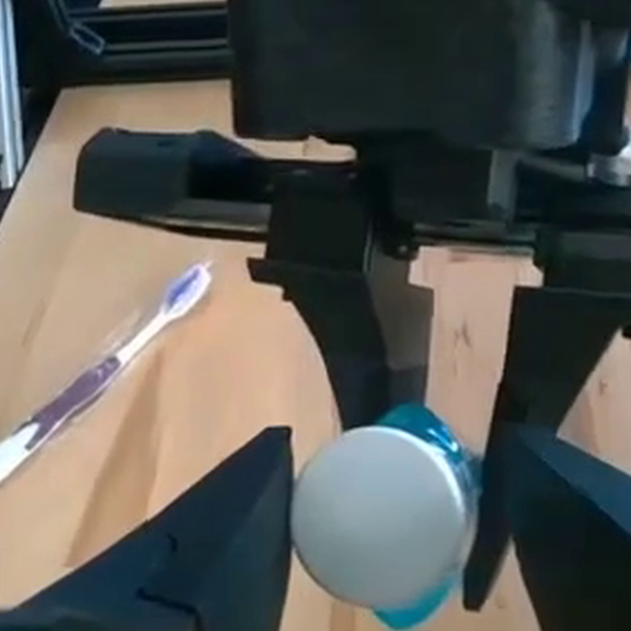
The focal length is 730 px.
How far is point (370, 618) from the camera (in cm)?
28.0
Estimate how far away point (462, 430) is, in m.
0.327
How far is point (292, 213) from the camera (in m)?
0.142
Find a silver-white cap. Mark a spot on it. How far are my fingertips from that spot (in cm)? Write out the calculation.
Where the fingertips would meet: pixel (411, 449), depth ≈ 10.9 cm
Silver-white cap: pixel (381, 513), depth ≈ 8.8 cm
Forward = object depth − fingertip depth = 8.8 − 10.9 = -2.1 cm
Right of the fingertips ≈ -0.6 cm
Down from the fingertips ≈ 0.4 cm
Total distance = √(forward² + right² + down²) = √((-2.1)² + (-0.6)² + 0.4²) = 2.2 cm
